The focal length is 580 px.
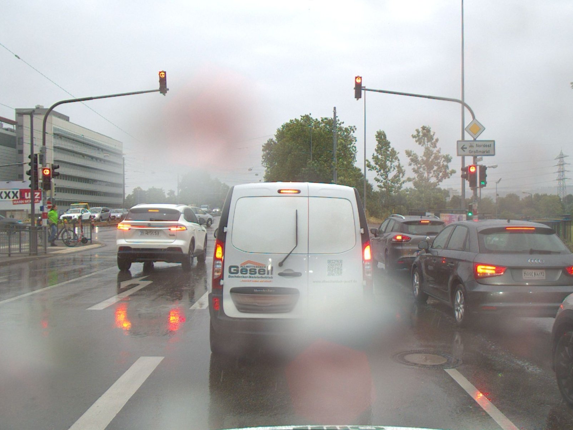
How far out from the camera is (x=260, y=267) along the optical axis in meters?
5.74

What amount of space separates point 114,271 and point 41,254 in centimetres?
680

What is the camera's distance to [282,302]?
18.7ft

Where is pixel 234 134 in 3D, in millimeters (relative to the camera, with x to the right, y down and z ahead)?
(-511, -760, 5717)

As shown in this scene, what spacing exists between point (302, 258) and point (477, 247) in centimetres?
291

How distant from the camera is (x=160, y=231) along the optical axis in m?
14.3

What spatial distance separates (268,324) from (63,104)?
66.0ft

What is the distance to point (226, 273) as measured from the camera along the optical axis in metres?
5.78

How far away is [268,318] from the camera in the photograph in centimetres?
572

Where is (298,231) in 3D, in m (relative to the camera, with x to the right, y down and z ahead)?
(0.12, 0.16, 5.77)

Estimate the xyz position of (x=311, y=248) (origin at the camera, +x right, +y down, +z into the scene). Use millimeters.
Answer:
(243, 315, 5745)

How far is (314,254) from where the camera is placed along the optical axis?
5.75 metres

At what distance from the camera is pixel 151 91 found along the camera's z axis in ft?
75.4

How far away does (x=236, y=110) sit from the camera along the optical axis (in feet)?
18.6

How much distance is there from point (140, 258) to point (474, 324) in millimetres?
9279

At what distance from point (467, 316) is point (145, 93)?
1830 centimetres

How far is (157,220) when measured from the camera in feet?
46.8

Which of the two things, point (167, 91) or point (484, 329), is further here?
point (167, 91)

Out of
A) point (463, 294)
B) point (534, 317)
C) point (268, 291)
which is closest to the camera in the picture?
point (268, 291)

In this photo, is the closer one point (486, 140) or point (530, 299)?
point (530, 299)

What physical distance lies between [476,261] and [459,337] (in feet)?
3.12

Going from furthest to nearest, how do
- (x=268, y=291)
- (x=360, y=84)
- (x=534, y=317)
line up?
(x=360, y=84), (x=534, y=317), (x=268, y=291)

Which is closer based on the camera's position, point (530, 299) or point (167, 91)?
point (530, 299)
